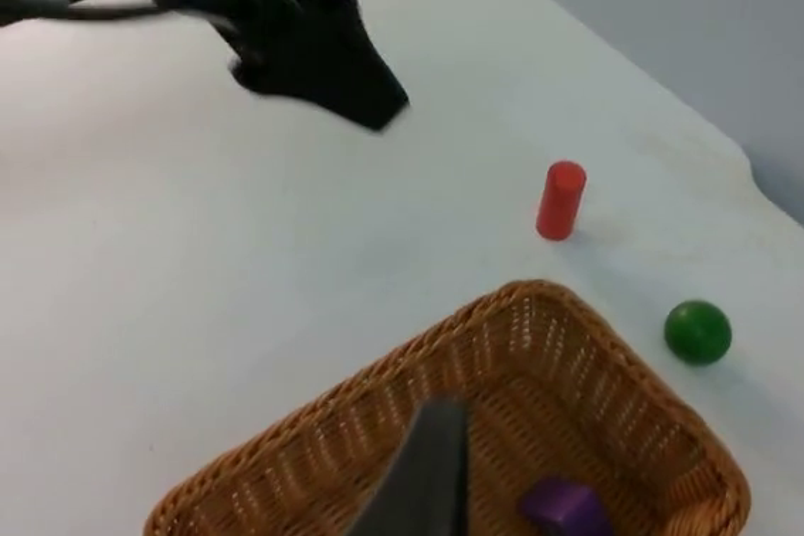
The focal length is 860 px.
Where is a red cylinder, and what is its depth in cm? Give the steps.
Location: (565, 180)
Edges: (542, 196), (579, 205)
Size in pixels = sqrt((579 - 542)^2 + (205 - 196)^2) = 38 px
True size: about 2.9 cm
Depth = focal length * true size / size in pixels = 860 * 2.9 / 38 = 65.6 cm
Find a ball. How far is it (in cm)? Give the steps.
Location: (698, 328)
Edges: (664, 333), (730, 333)
Size in pixels = 730 - 664 = 66 px
True size: about 4.4 cm
Depth = focal length * true size / size in pixels = 860 * 4.4 / 66 = 57.3 cm
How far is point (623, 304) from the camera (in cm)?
64.9
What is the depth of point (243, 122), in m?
0.742
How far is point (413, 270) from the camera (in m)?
0.653
